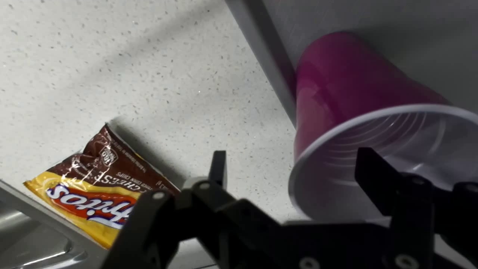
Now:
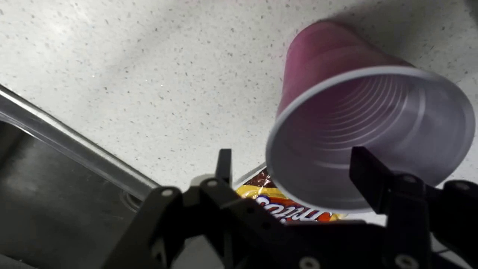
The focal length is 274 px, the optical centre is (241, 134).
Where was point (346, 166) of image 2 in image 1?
moved
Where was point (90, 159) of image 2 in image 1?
out of view
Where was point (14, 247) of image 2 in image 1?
out of view
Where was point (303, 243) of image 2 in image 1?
on the gripper
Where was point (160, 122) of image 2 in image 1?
out of view
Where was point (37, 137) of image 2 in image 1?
out of view
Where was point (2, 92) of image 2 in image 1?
out of view
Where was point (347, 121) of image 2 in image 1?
moved
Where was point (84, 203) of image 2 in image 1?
out of view
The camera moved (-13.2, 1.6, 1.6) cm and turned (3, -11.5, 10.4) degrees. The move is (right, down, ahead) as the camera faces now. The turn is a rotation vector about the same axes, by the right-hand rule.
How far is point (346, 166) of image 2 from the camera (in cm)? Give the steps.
In image 1: it moved, so can't triangulate
Depth: about 17.9 cm
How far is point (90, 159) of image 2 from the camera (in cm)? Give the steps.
In image 1: out of view, so can't triangulate
Depth: about 31.6 cm
